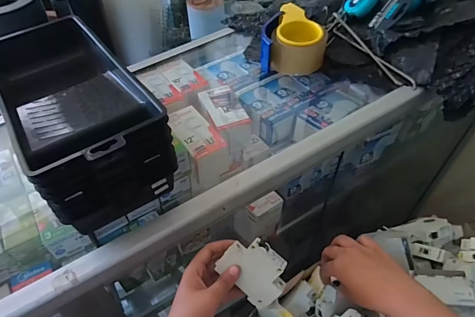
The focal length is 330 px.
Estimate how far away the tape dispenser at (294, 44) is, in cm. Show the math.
Endpoints: (292, 3), (292, 76)
Real size ≈ 13.8 cm
Apparent size = 76 - 3 = 73 px
Depth = focal length * real size / apparent size = 330 * 13.8 / 73 = 62.4 cm
